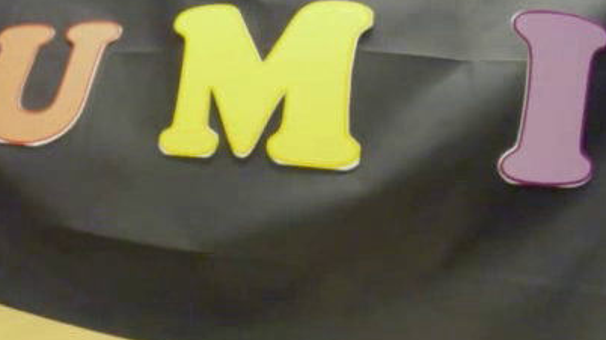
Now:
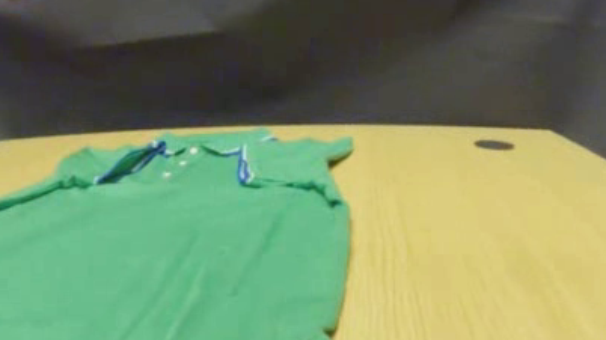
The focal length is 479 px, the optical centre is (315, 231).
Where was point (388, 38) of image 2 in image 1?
[368, 286]
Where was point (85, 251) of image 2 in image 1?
out of view
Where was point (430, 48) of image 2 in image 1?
[409, 302]
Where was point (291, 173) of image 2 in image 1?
out of view
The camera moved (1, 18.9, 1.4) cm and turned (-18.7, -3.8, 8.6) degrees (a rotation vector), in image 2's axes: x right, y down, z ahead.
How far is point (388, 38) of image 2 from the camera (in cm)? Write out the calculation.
Same point in image 1: (368, 286)
Lens distortion: too large to triangulate
Depth by eye ≈ 69.6 cm
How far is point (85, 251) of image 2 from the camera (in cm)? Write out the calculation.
Same point in image 1: out of view, so can't triangulate
Depth by eye ≈ 33.3 cm
